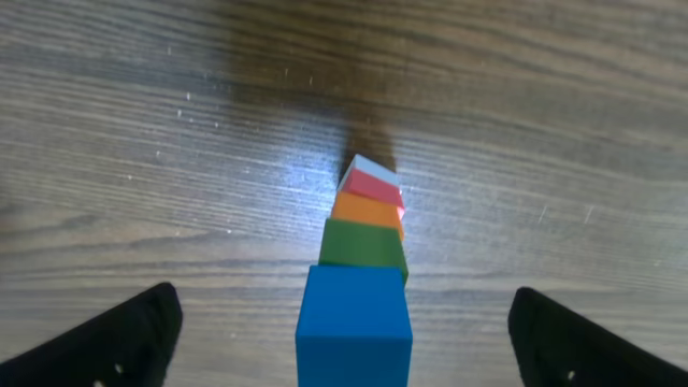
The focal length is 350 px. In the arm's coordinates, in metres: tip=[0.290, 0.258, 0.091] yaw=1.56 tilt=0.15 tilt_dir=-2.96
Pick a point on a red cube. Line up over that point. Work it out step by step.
Red cube: pixel (374, 185)
Where the gripper would land: (343, 305)
Error right in the picture ≈ 0.012 m
Error up in the picture ≈ 0.013 m
Picture right, in the arm's axes = (cos(yaw), sin(yaw)) = (cos(1.56), sin(1.56)) = (0.011, 1.000)
Picture up, in the arm's axes = (-sin(yaw), cos(yaw)) = (-1.000, 0.011)
Move = error right × picture right + error up × picture up = 0.012 × (0.011, 1.000) + 0.013 × (-1.000, 0.011) = (-0.013, 0.012) m
New position = tip + move = (0.290, 0.258) + (-0.013, 0.012) = (0.277, 0.270) m
Length of the move = √((-0.013)² + 0.012²) = 0.018 m
Lined up to begin with (within 0.02 m)? 0.018 < 0.02, so yes
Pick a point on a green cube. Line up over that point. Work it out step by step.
Green cube: pixel (363, 242)
Where the gripper would land: (343, 305)
Error right in the picture ≈ 0.006 m
Error up in the picture ≈ 0.010 m
Picture right, in the arm's axes = (cos(yaw), sin(yaw)) = (cos(1.56), sin(1.56)) = (0.011, 1.000)
Picture up, in the arm's axes = (-sin(yaw), cos(yaw)) = (-1.000, 0.011)
Move = error right × picture right + error up × picture up = 0.006 × (0.011, 1.000) + 0.010 × (-1.000, 0.011) = (-0.010, 0.006) m
New position = tip + move = (0.290, 0.258) + (-0.010, 0.006) = (0.280, 0.264) m
Length of the move = √((-0.010)² + 0.006²) = 0.012 m
Lined up to begin with (within 0.02 m)? 0.012 < 0.02, so yes
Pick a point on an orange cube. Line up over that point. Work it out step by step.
Orange cube: pixel (367, 210)
Where the gripper would land: (343, 305)
Error right in the picture ≈ 0.008 m
Error up in the picture ≈ 0.012 m
Picture right, in the arm's axes = (cos(yaw), sin(yaw)) = (cos(1.56), sin(1.56)) = (0.011, 1.000)
Picture up, in the arm's axes = (-sin(yaw), cos(yaw)) = (-1.000, 0.011)
Move = error right × picture right + error up × picture up = 0.008 × (0.011, 1.000) + 0.012 × (-1.000, 0.011) = (-0.012, 0.008) m
New position = tip + move = (0.290, 0.258) + (-0.012, 0.008) = (0.278, 0.266) m
Length of the move = √((-0.012)² + 0.008²) = 0.014 m
Lined up to begin with (within 0.02 m)? 0.014 < 0.02, so yes
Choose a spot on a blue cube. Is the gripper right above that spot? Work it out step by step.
Blue cube: pixel (353, 321)
Where the gripper would land: (343, 305)
Error right in the picture ≈ 0.003 m
Error up in the picture ≈ 0.004 m
Picture right, in the arm's axes = (cos(yaw), sin(yaw)) = (cos(1.56), sin(1.56)) = (0.011, 1.000)
Picture up, in the arm's axes = (-sin(yaw), cos(yaw)) = (-1.000, 0.011)
Move = error right × picture right + error up × picture up = 0.003 × (0.011, 1.000) + 0.004 × (-1.000, 0.011) = (-0.004, 0.003) m
New position = tip + move = (0.290, 0.258) + (-0.004, 0.003) = (0.286, 0.261) m
Length of the move = √((-0.004)² + 0.003²) = 0.005 m
Lined up (within 0.02 m)? 0.005 < 0.02, so yes
